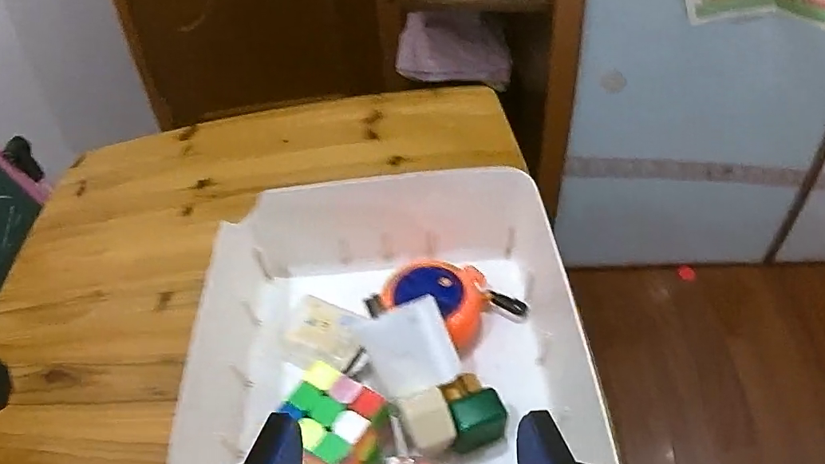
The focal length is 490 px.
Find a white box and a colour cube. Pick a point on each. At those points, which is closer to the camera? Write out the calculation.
White box: at (330, 241), depth ≈ 41.6 cm
Colour cube: at (339, 414), depth ≈ 29.0 cm
Depths: 29.0 < 41.6
Closer: colour cube
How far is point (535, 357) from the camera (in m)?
0.363
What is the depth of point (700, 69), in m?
0.793
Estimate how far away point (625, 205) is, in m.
1.096
